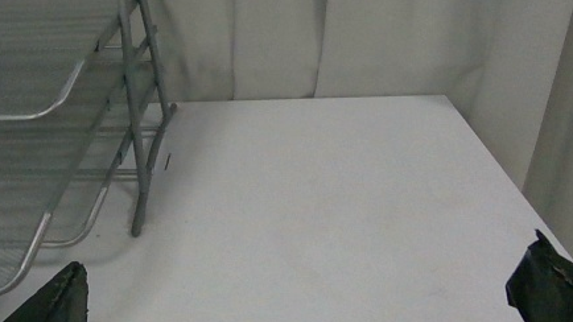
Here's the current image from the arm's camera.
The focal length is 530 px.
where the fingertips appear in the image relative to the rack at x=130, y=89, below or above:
below
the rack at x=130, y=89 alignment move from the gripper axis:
11.3 centimetres to the left, 13.5 centimetres down
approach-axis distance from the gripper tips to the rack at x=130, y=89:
38.6 centimetres
